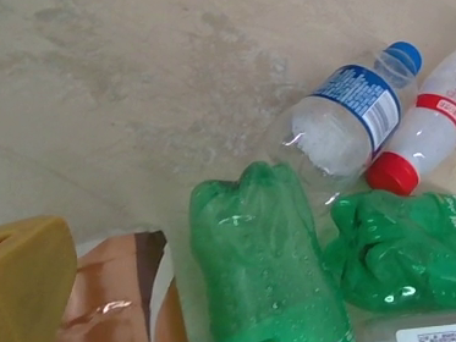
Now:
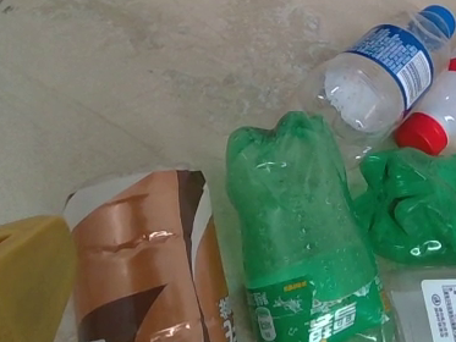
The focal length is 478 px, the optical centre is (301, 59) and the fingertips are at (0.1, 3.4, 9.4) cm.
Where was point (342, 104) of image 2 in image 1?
[308, 150]
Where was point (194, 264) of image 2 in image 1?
[154, 335]
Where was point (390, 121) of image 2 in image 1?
[358, 164]
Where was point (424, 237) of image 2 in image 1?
[398, 283]
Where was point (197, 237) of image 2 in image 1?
[156, 305]
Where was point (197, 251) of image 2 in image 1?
[156, 320]
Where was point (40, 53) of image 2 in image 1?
out of view
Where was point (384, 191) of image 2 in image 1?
[355, 237]
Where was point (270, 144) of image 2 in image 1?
[234, 197]
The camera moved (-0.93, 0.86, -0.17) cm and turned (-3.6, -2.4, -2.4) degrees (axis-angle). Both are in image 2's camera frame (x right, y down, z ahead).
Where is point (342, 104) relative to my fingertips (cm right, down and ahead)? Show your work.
Match in image 1: (308, 150)
Lens distortion: small
Corrected for the turn = (308, 150) rotated by (3.6, 2.4, 2.4) degrees = (325, 120)
Parallax in x = 325 - 342 = -17 px
Pixels from centre = 325 - 301 = 24 px
Depth = (focal length · move right - pixels from centre · move ahead) / parallax = (478 · (-0.93) - 24 · (-0.17)) / (-17) = (-444.54 - (-4.08)) / (-17) = -440.46 / (-17) = 25.9 cm
Right of the camera = (x - centre x) · depth / focal length = (342 - 301) · 25.9 / 478 = 2.2 cm
Down from the camera = (y - centre y) · depth / focal length = (104 - 59) · 25.9 / 478 = 2.4 cm
Offset = (right, down, depth) - fingertips = (2.2, 2.4, 25.9) - (0.1, 3.4, 9.4) = (2.1, -1.0, 16.5) cm
Would closing now pinch that exact spot? no
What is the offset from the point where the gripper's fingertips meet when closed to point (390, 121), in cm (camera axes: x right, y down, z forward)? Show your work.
Match in image 1: (358, 164)
Lens distortion: small
Corrected for the turn = (358, 164) rotated by (3.6, 2.4, 2.4) degrees = (374, 136)
Parallax in x = 374 - 390 = -16 px
Pixels from centre = 374 - 301 = 73 px
Depth = (focal length · move right - pixels from centre · move ahead) / parallax = (478 · (-0.93) - 73 · (-0.17)) / (-16) = (-444.54 - (-12.41)) / (-16) = -432.13 / (-16) = 27.0 cm
Right of the camera = (x - centre x) · depth / focal length = (390 - 301) · 27.0 / 478 = 5.0 cm
Down from the camera = (y - centre y) · depth / focal length = (121 - 59) · 27.0 / 478 = 3.5 cm
Offset = (right, down, depth) - fingertips = (5.0, 3.5, 27.0) - (0.1, 3.4, 9.4) = (4.9, 0.1, 17.6) cm
Would closing now pinch that exact spot? no
